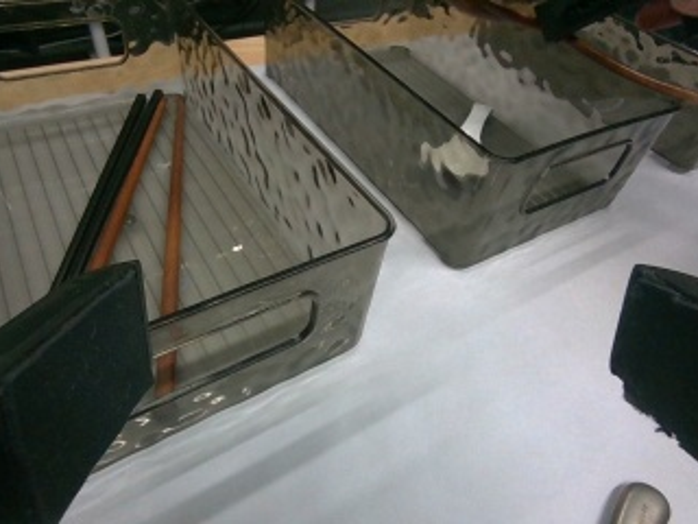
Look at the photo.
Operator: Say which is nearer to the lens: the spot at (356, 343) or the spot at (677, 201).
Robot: the spot at (356, 343)
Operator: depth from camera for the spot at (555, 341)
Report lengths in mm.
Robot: 248 mm
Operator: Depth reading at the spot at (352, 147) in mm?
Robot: 321 mm
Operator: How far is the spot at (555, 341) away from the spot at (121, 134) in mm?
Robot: 293 mm
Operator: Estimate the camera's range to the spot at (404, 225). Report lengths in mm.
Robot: 293 mm
